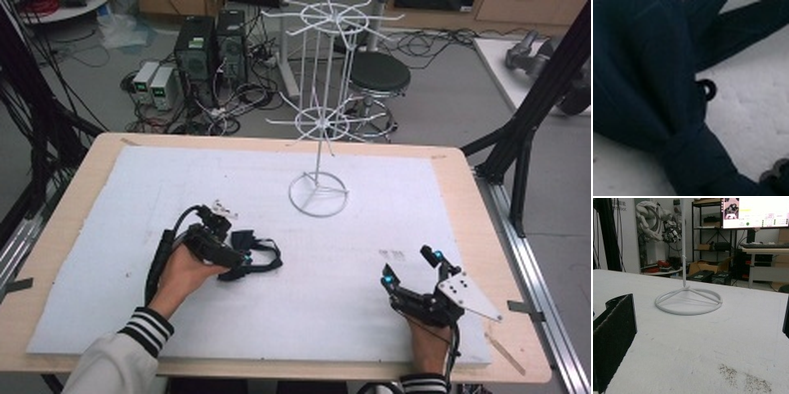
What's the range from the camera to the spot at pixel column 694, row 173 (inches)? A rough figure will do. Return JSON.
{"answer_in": 5}

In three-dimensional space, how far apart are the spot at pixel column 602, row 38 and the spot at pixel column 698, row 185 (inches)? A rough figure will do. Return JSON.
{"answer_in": 2}

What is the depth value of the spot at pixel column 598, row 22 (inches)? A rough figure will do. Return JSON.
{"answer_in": 5}

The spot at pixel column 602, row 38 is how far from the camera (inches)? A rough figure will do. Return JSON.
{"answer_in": 5}

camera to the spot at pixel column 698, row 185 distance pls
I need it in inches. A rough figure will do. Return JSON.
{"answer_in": 4}

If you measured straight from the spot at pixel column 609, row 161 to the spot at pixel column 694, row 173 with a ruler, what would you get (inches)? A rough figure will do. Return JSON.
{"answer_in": 1}

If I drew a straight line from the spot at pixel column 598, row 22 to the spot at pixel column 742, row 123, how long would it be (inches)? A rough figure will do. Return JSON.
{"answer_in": 2}

